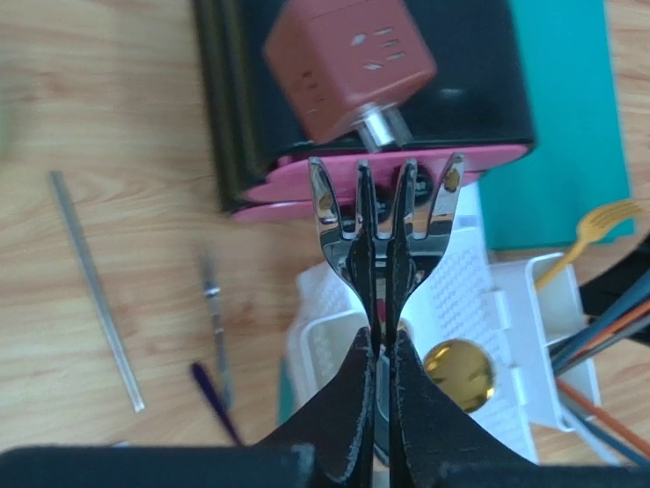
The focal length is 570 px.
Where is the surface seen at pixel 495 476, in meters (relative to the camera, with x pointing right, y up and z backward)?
(0.010, -0.013, -0.031)

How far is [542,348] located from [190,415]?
26.7cm

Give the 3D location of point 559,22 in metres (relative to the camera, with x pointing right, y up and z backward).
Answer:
(0.257, 0.242, -0.607)

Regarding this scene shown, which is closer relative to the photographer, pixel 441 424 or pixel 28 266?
pixel 441 424

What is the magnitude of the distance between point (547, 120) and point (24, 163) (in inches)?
18.87

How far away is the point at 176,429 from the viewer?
437mm

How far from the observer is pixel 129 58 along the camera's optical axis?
0.48 m

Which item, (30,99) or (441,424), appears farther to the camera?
(30,99)

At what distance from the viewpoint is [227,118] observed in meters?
0.39

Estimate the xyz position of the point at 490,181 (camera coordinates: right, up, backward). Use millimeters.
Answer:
(164, 62, -551)

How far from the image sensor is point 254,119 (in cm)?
32.7

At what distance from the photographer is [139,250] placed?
45.3 cm

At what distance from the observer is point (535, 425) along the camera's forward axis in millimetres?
539

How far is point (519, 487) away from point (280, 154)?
296mm

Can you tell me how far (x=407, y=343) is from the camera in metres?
0.13

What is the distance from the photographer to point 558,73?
598 millimetres

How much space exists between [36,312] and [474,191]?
0.38 m

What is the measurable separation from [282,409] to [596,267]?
0.38 metres

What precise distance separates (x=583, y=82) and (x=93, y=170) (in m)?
0.50

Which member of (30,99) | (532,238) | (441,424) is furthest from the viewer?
(532,238)

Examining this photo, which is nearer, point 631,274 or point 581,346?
point 581,346

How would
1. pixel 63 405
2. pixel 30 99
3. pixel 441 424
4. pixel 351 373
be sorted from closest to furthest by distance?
pixel 441 424, pixel 351 373, pixel 63 405, pixel 30 99

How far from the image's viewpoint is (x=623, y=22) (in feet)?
2.23
